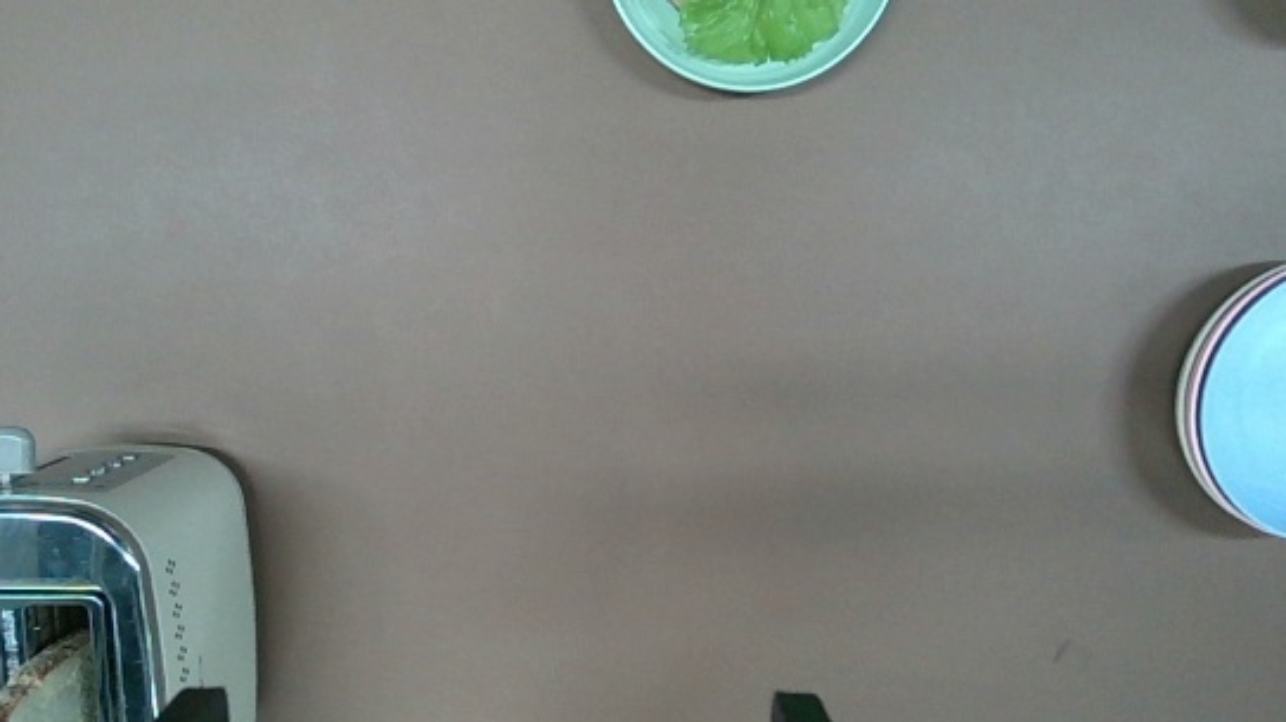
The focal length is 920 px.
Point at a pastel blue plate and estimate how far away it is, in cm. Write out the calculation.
Position in the image: (1251, 401)
Endpoints: (1251, 301), (1251, 521)
Size in pixels = 521 - 301 = 220 px
Actual size ≈ 15.3 cm
Distance from the camera = focal length * actual size / size in pixels = 920 * 15.3 / 220 = 64.0 cm
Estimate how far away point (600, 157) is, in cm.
63.2
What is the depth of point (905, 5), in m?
0.62
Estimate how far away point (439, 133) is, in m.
0.63
